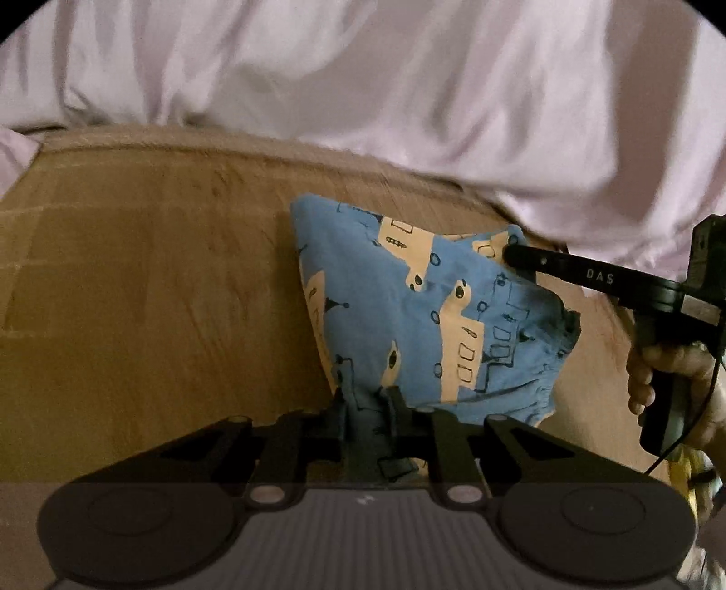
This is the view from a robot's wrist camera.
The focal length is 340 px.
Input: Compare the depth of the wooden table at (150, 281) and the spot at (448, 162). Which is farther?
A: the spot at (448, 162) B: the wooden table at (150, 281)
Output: A
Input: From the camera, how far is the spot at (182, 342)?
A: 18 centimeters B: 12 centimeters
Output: A
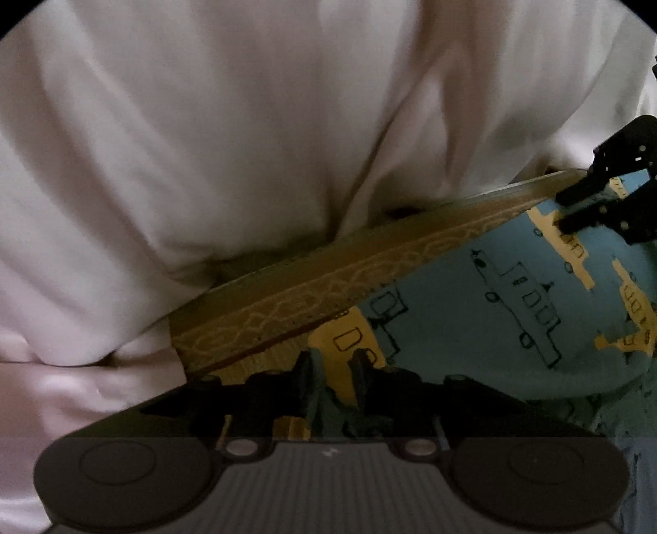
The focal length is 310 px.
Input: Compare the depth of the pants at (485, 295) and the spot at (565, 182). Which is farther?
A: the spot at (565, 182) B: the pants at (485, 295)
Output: A
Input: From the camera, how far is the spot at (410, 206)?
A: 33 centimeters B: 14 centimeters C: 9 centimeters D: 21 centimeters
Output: D
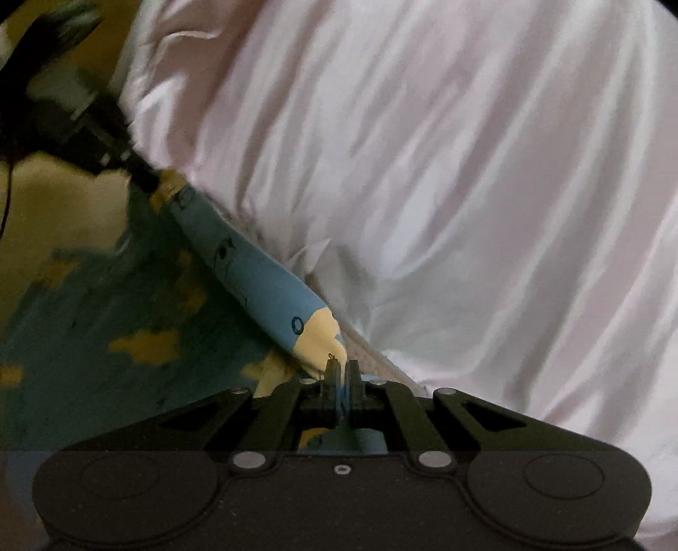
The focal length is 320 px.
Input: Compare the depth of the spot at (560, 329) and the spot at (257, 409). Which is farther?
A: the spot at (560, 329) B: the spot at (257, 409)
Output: A
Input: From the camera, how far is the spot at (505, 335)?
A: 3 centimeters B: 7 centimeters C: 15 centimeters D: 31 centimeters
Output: D
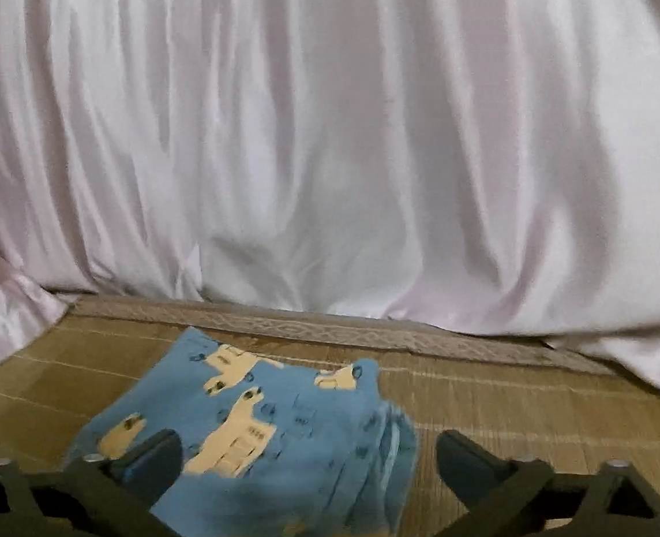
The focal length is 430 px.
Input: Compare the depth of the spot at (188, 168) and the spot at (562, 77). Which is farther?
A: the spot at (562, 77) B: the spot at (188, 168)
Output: B
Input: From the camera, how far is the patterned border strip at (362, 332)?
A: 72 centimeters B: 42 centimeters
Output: B
